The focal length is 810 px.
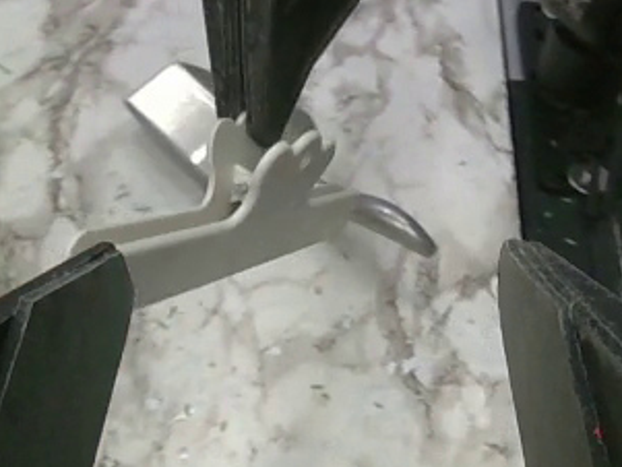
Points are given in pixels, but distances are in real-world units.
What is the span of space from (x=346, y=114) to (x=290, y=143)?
349 mm

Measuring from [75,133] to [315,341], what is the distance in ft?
0.745

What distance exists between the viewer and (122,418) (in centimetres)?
45.3

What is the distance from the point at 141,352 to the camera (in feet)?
1.561

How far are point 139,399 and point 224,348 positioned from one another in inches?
2.14

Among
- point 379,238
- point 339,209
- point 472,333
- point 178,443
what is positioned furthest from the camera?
point 379,238

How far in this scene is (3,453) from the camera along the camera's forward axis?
0.096 m

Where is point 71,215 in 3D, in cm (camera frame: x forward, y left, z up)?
(52.6, 15.3, 1.2)

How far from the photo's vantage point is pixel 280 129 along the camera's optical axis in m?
0.234

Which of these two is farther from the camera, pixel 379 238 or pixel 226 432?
pixel 379 238

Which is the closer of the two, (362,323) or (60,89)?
(362,323)

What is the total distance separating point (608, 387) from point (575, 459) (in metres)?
0.018

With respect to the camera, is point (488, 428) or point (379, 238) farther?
point (379, 238)

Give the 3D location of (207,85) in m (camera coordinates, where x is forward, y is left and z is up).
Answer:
(0.562, 0.072, 0.103)

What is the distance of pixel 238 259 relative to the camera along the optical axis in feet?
0.748

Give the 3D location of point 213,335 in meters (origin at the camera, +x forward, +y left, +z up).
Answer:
(0.484, 0.056, -0.059)

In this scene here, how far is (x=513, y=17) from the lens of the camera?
0.651m

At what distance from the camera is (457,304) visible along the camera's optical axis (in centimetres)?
50.3

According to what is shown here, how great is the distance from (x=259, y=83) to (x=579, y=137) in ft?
1.340

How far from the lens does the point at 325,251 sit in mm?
520

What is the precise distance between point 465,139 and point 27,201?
0.302 m

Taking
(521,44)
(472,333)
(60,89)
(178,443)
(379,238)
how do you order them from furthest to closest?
1. (521,44)
2. (60,89)
3. (379,238)
4. (472,333)
5. (178,443)

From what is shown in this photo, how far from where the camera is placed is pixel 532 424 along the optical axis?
0.124 m
